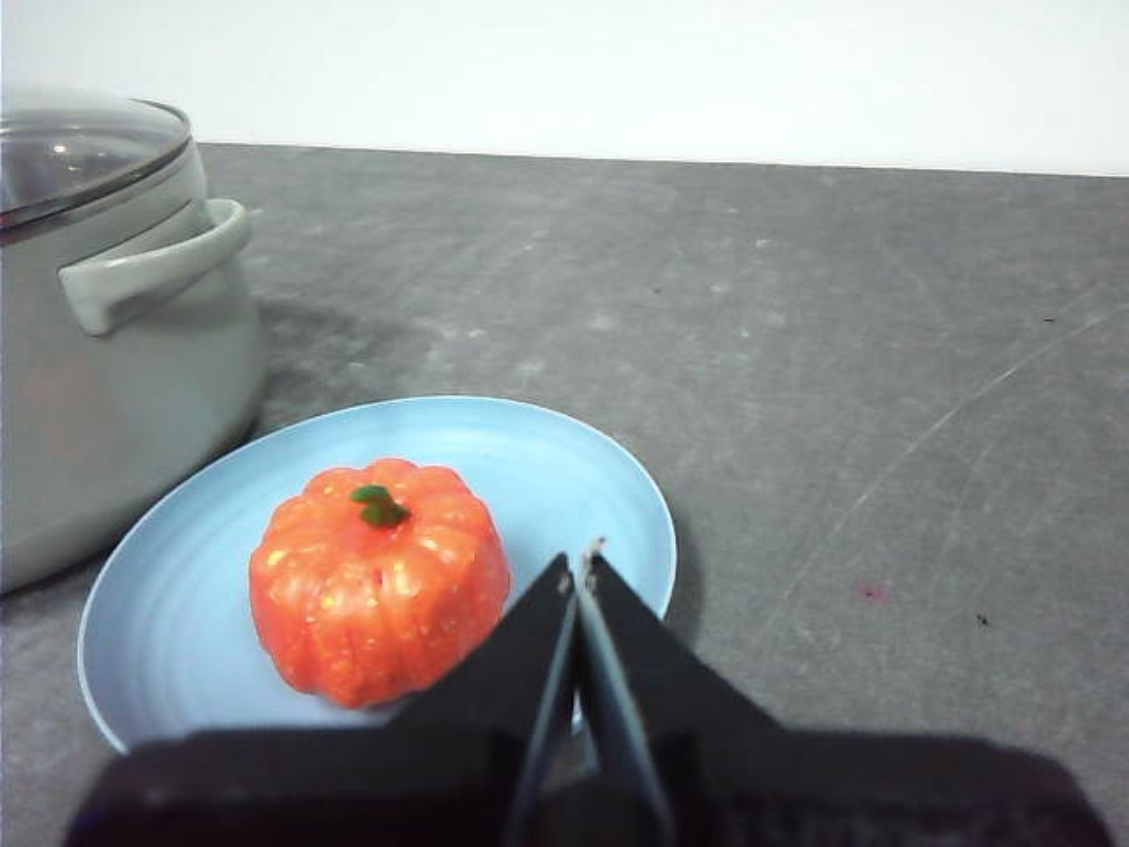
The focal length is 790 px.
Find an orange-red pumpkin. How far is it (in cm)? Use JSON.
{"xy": [378, 581], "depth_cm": 22.6}
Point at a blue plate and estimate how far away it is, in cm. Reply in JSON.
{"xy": [547, 459], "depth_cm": 34.1}
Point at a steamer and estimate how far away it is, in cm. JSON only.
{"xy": [104, 424], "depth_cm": 28.3}
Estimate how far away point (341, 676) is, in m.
0.225
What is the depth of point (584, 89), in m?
0.739
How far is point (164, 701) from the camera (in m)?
0.250
